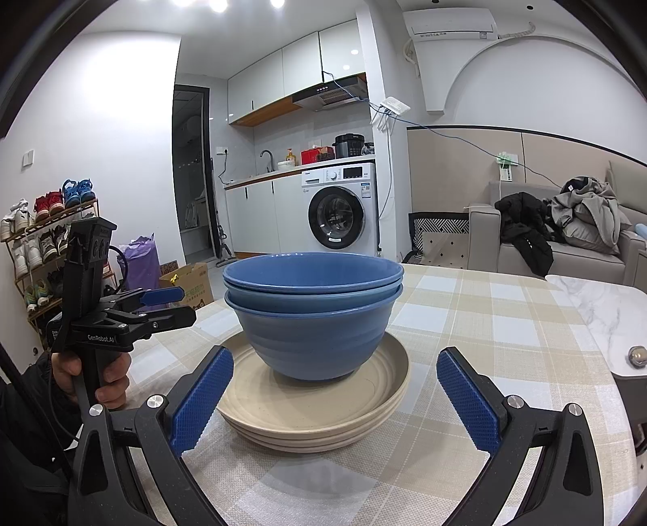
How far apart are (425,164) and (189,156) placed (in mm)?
3444

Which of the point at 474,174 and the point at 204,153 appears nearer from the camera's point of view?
the point at 474,174

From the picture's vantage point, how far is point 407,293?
1.610ft

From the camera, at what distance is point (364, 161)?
185.0 centimetres

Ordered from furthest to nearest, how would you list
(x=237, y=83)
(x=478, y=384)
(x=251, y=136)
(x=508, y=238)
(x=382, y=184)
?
(x=251, y=136) → (x=237, y=83) → (x=382, y=184) → (x=508, y=238) → (x=478, y=384)

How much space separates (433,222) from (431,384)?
90.54 inches

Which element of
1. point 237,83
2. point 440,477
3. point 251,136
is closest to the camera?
point 440,477

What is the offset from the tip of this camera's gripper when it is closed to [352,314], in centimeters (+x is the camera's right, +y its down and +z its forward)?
(1.1, -1.2, 4.4)

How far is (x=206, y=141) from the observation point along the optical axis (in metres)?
2.490

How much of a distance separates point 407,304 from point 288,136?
10.048 ft

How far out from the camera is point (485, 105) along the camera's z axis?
1.620m

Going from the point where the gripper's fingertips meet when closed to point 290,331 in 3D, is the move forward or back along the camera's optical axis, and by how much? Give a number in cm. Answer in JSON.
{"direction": "forward", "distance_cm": 4.5}

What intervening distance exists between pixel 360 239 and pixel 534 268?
4.521 feet

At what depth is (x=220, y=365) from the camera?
10.2cm

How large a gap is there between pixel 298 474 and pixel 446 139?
256.5cm

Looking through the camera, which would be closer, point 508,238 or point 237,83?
point 508,238

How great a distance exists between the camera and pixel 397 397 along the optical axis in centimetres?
18.4

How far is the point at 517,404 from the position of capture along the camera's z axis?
0.058 meters

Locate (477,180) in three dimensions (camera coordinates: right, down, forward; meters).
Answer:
(1.335, -0.926, 1.914)

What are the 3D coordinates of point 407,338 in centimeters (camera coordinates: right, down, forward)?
(10.7, 8.7, 34.7)

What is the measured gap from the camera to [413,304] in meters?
0.447

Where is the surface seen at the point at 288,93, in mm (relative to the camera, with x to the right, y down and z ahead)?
(-511, -2015, 2101)

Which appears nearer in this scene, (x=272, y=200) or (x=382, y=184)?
(x=382, y=184)

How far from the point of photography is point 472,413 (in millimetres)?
69

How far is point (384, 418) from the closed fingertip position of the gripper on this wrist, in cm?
10.3

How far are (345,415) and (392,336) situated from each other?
0.113 meters

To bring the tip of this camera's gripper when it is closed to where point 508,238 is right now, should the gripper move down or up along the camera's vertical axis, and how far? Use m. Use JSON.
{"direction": "up", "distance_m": 0.292}
